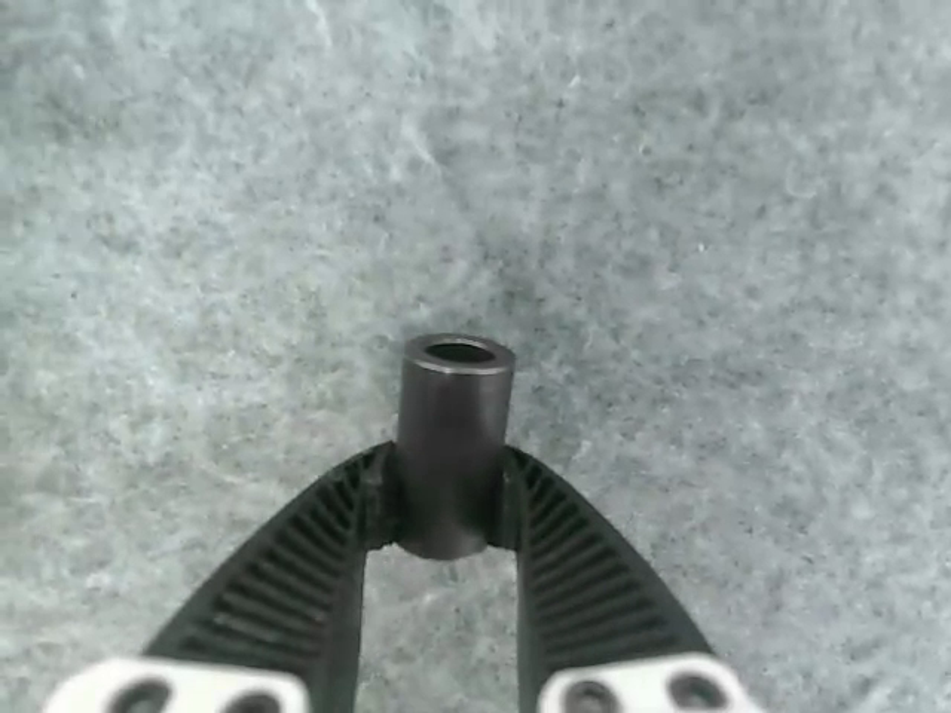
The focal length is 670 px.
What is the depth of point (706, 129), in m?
0.135
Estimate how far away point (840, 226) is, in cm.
13.9
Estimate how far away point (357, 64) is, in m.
0.131
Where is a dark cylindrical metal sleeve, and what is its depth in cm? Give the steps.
Location: (456, 375)
Endpoints: (439, 559), (461, 336)
Size in the image = sqrt((461 - 439)^2 + (559 - 336)^2) = 224 px
Real size: about 4.0 cm
Depth = focal length * real size / size in the image = 670 * 4.0 / 224 = 12.0 cm
